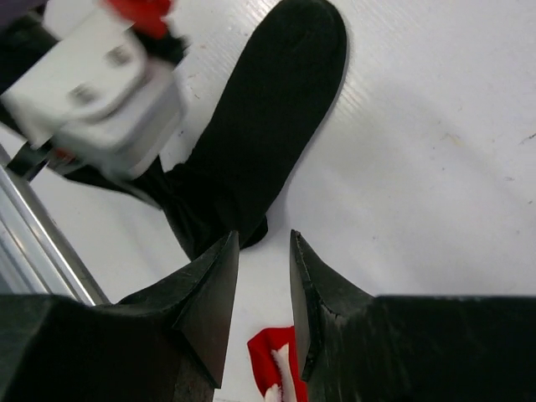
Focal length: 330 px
1. lateral delta fingertips to the black sock at (283,84)
In centimeters, please. Use a full sentence.
The lateral offset of the black sock at (283,84) from the gripper fingertips is 1.1 centimetres to the right.
2. How much reach is still needed along the approach axis to get level with the black sock at (283,84), in centimeters? Use a full sentence.
Along the gripper's pointing direction, the black sock at (283,84) lies ahead of the fingertips by 16.2 centimetres.
